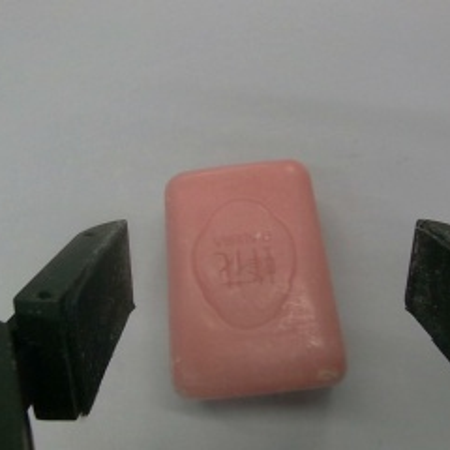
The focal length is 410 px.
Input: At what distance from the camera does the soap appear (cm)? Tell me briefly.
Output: Somewhere near 12.7 centimeters.
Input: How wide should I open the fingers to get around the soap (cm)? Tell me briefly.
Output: Best guess: 5.0 centimeters.
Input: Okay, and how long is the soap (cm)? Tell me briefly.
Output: That's around 7.4 centimeters.
